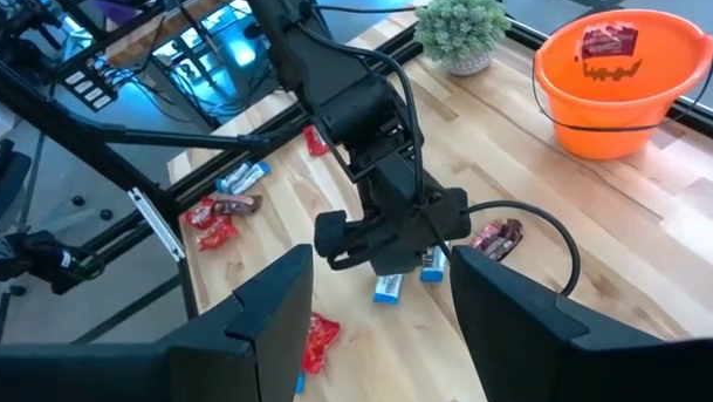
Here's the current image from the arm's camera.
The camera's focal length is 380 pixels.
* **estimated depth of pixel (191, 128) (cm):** 195.9
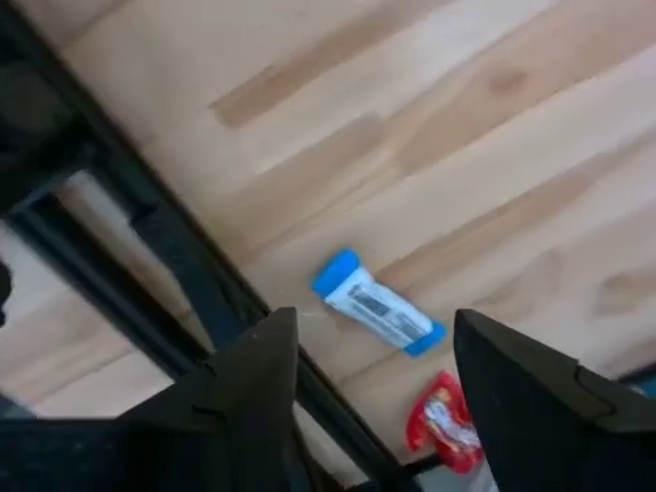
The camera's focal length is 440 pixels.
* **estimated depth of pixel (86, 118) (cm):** 20.3
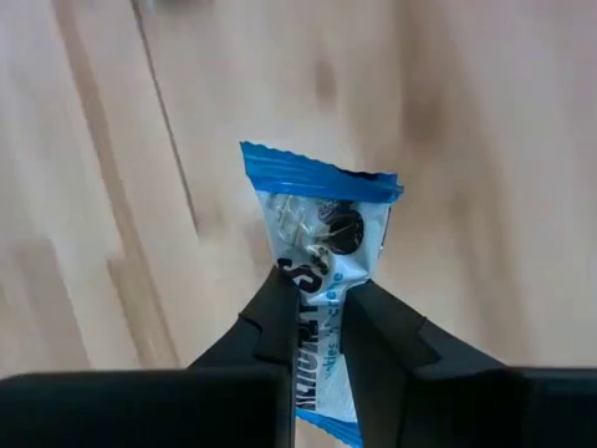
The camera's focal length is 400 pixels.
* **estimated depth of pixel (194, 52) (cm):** 19.7
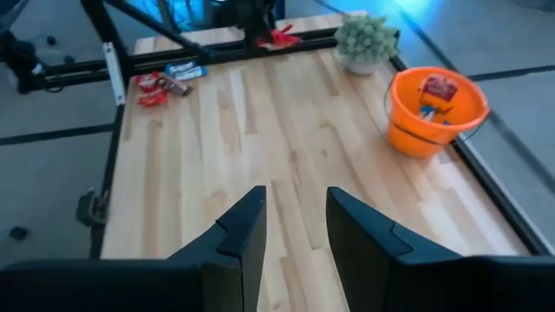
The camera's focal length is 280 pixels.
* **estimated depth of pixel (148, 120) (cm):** 67.8
